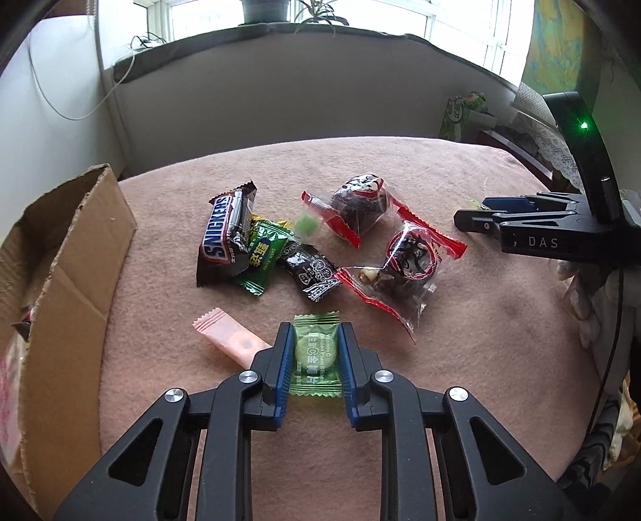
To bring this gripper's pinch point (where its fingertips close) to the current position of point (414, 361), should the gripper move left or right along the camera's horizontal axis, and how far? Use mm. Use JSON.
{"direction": "right", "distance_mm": 53}

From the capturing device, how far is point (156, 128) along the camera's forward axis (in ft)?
1.630

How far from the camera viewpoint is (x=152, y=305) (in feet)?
0.428

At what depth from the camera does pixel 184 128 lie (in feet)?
1.746

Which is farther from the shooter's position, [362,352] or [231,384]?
[362,352]

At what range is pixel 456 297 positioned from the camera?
0.469 feet

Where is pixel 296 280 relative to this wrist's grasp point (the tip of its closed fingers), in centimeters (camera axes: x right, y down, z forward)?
(-1.1, -2.6, 1.3)

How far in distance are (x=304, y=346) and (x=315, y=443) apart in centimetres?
4.9

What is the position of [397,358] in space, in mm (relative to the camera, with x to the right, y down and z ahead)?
(43, 48, 118)

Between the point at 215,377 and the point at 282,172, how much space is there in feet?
0.612

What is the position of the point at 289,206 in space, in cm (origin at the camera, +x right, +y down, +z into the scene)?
(-2.0, -4.7, 19.1)

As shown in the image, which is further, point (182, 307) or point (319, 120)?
point (319, 120)

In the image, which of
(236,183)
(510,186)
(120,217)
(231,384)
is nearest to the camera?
(231,384)

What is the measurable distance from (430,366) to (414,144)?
0.958 ft

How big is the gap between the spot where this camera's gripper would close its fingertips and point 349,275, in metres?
0.035

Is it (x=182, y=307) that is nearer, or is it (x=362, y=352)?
(x=362, y=352)

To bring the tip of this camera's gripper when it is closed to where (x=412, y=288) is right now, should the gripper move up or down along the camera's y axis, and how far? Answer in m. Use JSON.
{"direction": "up", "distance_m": 0.023}

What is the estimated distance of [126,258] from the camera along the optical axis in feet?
0.503

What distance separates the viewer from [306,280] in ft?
0.459

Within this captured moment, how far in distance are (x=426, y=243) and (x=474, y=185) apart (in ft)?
0.584

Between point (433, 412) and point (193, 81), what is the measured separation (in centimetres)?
73.2

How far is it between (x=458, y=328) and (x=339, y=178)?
164 mm

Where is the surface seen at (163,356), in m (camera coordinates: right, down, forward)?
(-0.085, 0.050, 0.112)

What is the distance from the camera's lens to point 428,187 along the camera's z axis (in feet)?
0.731

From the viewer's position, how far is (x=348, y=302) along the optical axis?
140 millimetres

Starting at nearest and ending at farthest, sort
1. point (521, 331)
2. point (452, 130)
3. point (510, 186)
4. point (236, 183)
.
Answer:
point (521, 331) → point (236, 183) → point (510, 186) → point (452, 130)

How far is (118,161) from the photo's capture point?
0.483 metres
